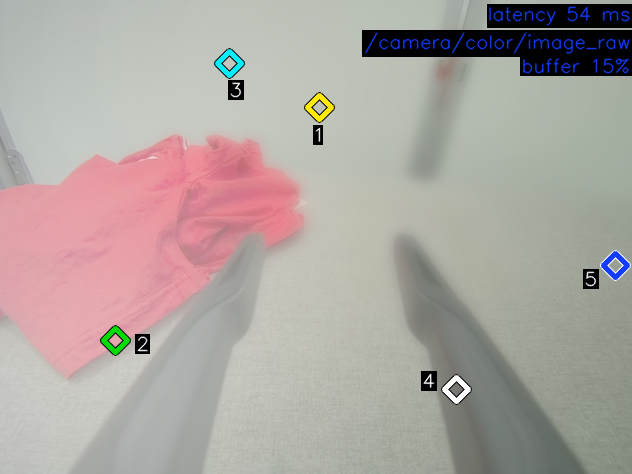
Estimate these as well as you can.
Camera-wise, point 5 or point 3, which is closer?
point 5
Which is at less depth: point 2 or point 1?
point 2
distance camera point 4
6.4 centimetres
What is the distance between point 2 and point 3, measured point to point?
62.1 centimetres
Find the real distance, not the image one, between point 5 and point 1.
57.8 centimetres
